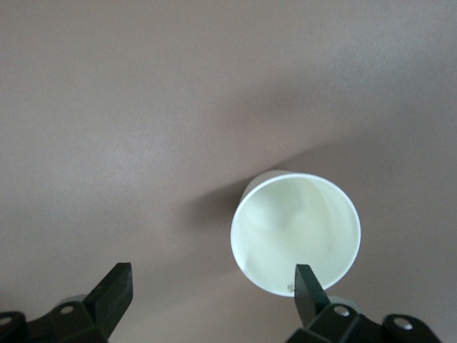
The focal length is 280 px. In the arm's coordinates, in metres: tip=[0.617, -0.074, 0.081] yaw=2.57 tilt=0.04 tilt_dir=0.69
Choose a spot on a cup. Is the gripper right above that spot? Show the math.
Cup: pixel (294, 218)
Spot straight below the gripper: (220, 231)
Error right in the image ≈ 0.066 m
Error up in the image ≈ 0.012 m
Image right, in the arm's axes = (cos(yaw), sin(yaw)) = (cos(2.57), sin(2.57)) = (-0.841, 0.541)
Image up, in the arm's axes = (-sin(yaw), cos(yaw)) = (-0.541, -0.841)
Move = error right × image right + error up × image up = 0.066 × (-0.841, 0.541) + 0.012 × (-0.541, -0.841) = (-0.062, 0.026) m
Target = tip + move = (0.617, -0.074) + (-0.062, 0.026) = (0.555, -0.048) m
Length of the move = √((-0.062)² + 0.026²) = 0.067 m
Lined up (within 0.02 m)? 0.067 ≥ 0.02, so no
